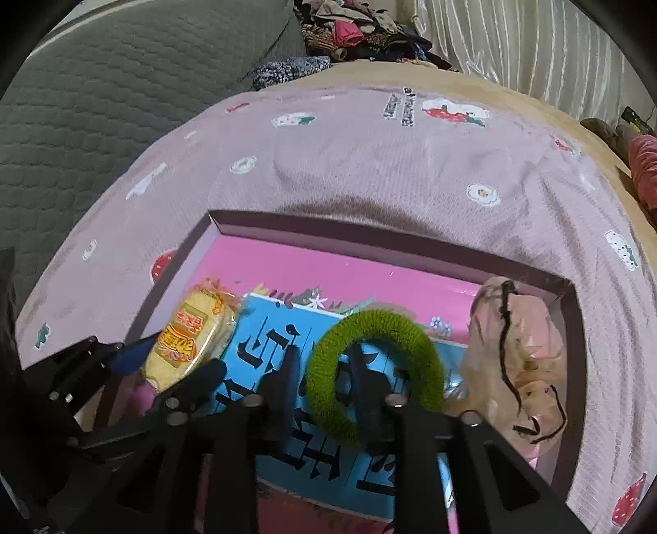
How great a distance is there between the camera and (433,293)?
15.9 centimetres

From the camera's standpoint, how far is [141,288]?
200 mm

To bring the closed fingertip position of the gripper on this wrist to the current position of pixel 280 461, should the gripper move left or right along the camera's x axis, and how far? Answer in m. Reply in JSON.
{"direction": "left", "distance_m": 0.027}

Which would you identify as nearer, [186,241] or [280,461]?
[280,461]

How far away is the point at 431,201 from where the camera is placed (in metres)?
0.20

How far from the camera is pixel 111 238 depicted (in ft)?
0.83

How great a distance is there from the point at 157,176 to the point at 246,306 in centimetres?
32.1

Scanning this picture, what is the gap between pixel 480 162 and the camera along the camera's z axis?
0.747 ft

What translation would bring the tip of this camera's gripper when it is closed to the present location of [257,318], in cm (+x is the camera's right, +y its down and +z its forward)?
(-4.8, -1.5, 4.0)

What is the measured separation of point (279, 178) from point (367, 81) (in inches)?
22.29

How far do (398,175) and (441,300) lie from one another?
0.438ft

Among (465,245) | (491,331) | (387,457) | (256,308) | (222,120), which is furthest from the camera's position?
(222,120)

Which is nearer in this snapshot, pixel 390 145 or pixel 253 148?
pixel 390 145

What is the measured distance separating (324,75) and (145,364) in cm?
97.2

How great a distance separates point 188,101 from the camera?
52.1cm

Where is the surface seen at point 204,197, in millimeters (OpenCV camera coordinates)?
(-140, -103, 254)

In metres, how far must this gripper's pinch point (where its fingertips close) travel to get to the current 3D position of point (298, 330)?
0.04

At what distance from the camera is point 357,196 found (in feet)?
0.66

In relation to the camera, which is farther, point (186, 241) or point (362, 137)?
point (362, 137)

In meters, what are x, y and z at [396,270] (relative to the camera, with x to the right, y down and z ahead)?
(0.049, -0.012, 0.172)

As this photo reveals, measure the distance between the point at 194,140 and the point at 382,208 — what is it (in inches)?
15.94

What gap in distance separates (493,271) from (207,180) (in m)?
0.32

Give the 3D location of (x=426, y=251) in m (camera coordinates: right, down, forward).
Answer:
(0.067, -0.024, 0.159)

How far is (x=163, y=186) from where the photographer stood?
292 mm

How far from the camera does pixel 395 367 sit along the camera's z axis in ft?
0.45

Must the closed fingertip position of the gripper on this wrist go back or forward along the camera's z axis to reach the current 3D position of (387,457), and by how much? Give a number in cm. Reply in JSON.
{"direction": "back", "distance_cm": 1.8}

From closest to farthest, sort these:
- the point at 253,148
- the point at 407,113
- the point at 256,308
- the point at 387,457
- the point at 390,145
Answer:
the point at 387,457 → the point at 256,308 → the point at 390,145 → the point at 253,148 → the point at 407,113
